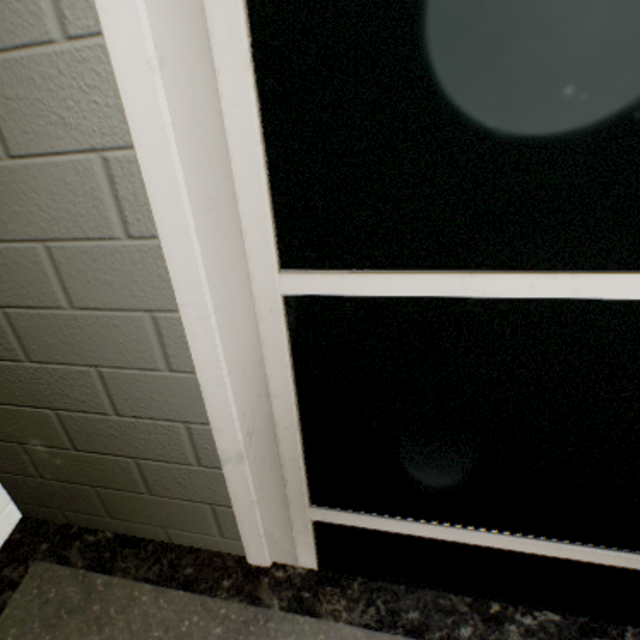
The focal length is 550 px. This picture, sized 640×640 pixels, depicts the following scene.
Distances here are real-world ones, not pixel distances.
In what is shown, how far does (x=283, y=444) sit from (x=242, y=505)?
0.69 ft

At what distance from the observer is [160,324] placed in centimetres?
116

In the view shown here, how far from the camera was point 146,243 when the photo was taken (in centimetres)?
105

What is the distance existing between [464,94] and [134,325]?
0.76 m

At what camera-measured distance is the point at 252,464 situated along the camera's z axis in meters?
1.37

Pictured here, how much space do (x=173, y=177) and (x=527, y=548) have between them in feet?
4.58

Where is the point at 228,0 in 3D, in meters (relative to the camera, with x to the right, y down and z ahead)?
(-0.16, -0.51, 0.96)

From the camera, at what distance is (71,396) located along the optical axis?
1352mm

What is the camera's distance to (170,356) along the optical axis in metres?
1.21

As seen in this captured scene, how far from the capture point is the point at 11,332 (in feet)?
4.13

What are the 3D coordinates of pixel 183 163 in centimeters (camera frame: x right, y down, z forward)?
(-24, -26, 94)

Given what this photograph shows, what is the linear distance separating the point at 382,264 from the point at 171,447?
2.34ft

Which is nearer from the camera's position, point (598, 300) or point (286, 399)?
point (598, 300)

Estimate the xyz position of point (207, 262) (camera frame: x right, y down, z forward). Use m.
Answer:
(-0.22, -0.11, 1.05)

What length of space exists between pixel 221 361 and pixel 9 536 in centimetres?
124

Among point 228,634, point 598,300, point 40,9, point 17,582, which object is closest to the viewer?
point 40,9

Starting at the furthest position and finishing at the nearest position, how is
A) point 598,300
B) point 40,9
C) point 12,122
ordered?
point 598,300, point 12,122, point 40,9

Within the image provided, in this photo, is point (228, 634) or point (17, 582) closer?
point (228, 634)

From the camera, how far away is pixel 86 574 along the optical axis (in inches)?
62.5

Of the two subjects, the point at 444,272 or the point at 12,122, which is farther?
the point at 444,272

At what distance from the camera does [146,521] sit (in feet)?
5.37

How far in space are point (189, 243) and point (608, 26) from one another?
2.33 feet

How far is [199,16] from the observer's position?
3.13ft
